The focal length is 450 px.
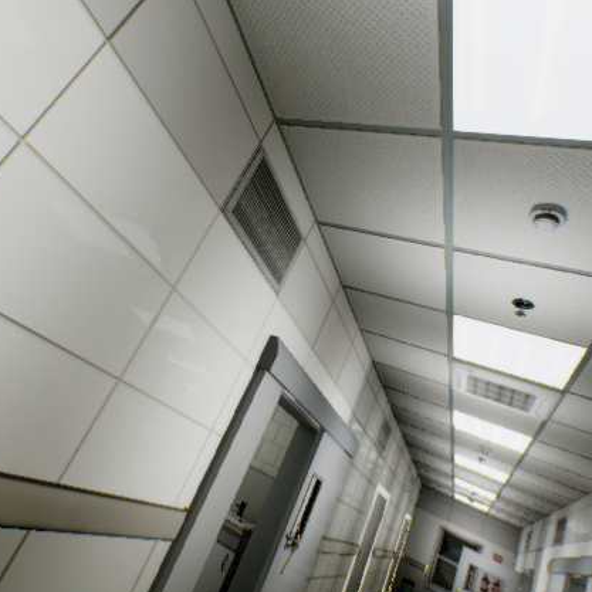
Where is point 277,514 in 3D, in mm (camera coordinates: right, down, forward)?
(-190, 2073, 4479)

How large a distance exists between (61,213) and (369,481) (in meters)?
7.43

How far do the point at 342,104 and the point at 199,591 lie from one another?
15.2 feet

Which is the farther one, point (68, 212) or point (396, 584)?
point (396, 584)

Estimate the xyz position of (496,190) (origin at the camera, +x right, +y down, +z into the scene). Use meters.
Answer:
(1.05, -0.57, 2.43)

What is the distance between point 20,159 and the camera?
1419 mm

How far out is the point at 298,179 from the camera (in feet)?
10.2

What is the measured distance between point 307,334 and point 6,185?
110 inches

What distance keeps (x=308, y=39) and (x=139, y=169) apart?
3.25 feet

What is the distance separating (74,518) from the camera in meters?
1.99

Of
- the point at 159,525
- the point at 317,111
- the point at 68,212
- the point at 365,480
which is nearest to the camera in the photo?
the point at 68,212

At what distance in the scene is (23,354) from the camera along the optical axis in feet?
5.31

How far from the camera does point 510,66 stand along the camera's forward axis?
5.89 feet

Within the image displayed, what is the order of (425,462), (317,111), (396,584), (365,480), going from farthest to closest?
(396,584), (425,462), (365,480), (317,111)

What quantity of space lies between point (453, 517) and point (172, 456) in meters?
15.4

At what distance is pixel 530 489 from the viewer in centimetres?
882

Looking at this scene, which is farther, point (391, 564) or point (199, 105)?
point (391, 564)

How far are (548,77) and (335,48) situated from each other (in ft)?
2.92

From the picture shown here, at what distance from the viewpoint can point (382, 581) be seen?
12628 millimetres

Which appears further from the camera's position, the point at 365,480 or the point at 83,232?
the point at 365,480

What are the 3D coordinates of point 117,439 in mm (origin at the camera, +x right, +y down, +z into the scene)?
(-859, 677, 2175)

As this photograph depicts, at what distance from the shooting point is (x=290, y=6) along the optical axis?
6.33ft

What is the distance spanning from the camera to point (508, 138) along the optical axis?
2120 millimetres
